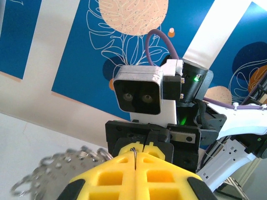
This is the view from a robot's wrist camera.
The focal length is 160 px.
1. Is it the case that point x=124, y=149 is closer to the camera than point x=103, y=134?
Yes
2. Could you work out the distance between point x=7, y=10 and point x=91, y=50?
I'd say 294 millimeters.
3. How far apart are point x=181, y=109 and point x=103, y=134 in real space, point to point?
Roughly 551 millimeters.
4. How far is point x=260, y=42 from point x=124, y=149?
They're about 755 millimeters apart.
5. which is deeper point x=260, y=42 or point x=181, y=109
The farther one is point x=260, y=42.
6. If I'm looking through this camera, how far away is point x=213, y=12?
Looks like 585 millimeters.
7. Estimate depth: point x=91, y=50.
It's 607 millimeters away.
